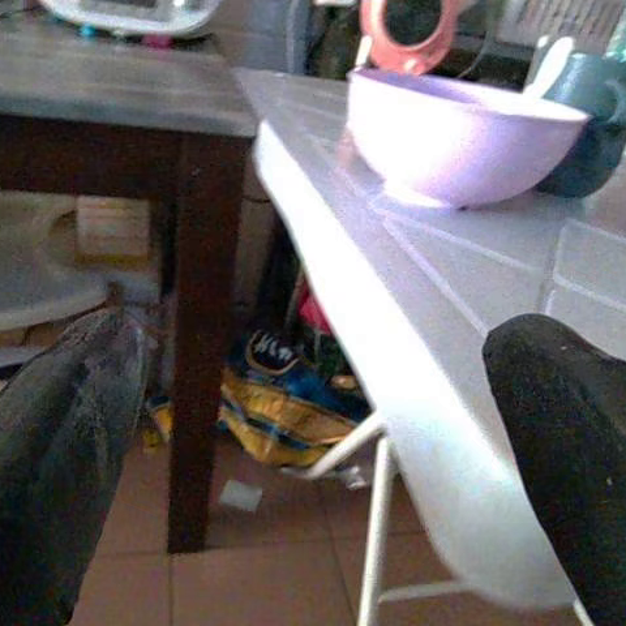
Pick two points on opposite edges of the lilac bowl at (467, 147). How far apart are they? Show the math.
Physical size ~ 12.4 cm
Opposite edges: (345, 124), (557, 164)
Size in pixels = sqrt((557 - 345)**2 + (164 - 124)**2) = 216 px
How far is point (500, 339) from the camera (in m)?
0.10
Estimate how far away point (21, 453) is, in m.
0.06
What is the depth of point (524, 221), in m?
0.33
